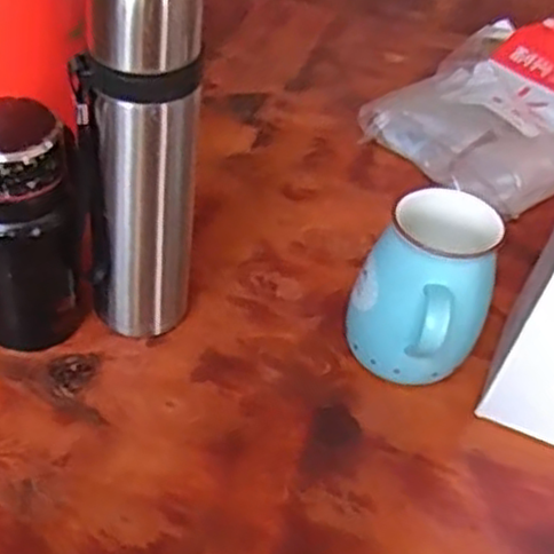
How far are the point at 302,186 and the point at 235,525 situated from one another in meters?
0.338

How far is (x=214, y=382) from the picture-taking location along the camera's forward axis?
531mm

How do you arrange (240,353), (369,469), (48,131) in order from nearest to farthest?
(48,131), (369,469), (240,353)

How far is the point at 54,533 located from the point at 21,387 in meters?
0.113

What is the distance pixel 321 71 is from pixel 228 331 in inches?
14.68

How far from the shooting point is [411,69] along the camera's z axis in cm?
86.0

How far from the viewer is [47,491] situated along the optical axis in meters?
0.451

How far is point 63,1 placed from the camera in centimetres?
54.6

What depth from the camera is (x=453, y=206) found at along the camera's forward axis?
50.8cm

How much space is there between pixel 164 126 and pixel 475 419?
276 mm

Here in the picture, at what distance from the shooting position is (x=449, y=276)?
49.2 cm

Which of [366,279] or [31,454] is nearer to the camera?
[31,454]

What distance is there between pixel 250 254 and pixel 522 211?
218 mm

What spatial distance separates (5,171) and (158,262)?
0.400 ft

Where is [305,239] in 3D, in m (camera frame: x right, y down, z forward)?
(0.020, -0.028, 0.652)

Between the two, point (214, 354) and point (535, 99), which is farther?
point (535, 99)

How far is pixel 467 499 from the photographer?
495 mm

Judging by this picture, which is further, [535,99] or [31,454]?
[535,99]

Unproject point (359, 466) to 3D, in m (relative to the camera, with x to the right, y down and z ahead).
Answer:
(0.051, 0.118, 0.501)

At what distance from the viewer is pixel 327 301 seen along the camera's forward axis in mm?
601

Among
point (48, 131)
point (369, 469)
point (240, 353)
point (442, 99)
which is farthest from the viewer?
point (442, 99)

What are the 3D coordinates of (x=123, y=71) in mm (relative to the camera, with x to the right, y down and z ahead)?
(-81, -106, 423)

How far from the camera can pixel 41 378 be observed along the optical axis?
51.6 centimetres
